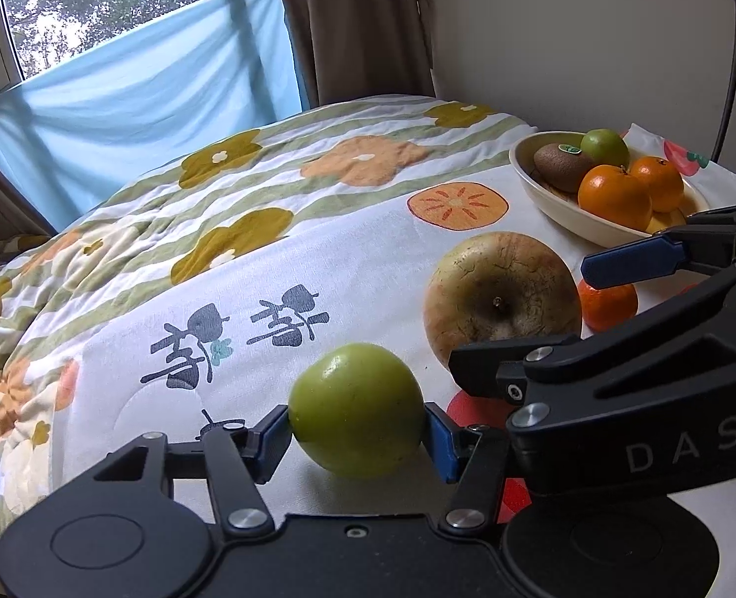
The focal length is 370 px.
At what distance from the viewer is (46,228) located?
1.064 m

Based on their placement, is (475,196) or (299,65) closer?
(475,196)

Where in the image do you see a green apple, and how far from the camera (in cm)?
(358,411), 12.0 cm

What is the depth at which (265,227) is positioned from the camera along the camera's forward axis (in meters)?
0.649

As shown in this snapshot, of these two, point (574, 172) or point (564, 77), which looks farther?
point (564, 77)

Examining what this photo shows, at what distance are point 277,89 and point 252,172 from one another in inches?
29.09

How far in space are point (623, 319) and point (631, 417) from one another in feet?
0.546

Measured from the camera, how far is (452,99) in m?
1.320

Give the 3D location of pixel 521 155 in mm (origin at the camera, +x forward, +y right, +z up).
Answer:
(299, 140, 134)

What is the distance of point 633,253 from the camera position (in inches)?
5.45

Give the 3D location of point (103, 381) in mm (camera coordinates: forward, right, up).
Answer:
(211, -191, -55)

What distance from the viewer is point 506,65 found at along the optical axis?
0.990 meters

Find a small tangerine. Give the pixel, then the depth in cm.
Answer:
(608, 302), 17.3 cm

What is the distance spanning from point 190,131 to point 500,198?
4.546ft

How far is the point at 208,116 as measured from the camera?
1.257 meters

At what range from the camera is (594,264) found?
0.160 meters

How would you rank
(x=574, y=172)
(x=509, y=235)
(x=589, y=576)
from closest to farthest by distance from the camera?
(x=589, y=576) < (x=509, y=235) < (x=574, y=172)

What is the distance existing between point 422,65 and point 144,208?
1183mm

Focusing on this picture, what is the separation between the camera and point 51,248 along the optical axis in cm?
77.6
